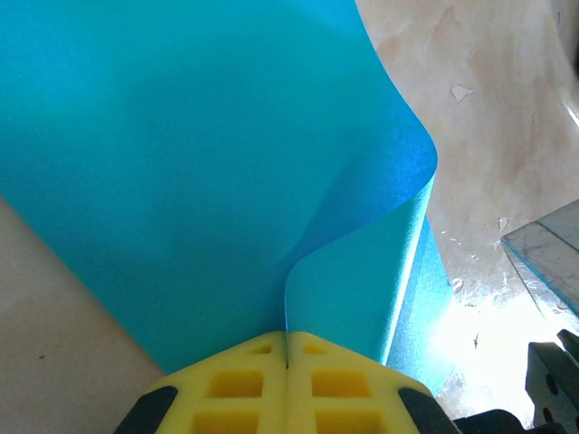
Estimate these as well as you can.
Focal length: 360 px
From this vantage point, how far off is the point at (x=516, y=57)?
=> Roughly 165 millimeters.
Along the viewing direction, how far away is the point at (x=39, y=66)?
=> That's 59 millimeters.
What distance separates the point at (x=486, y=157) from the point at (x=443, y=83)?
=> 45 millimeters
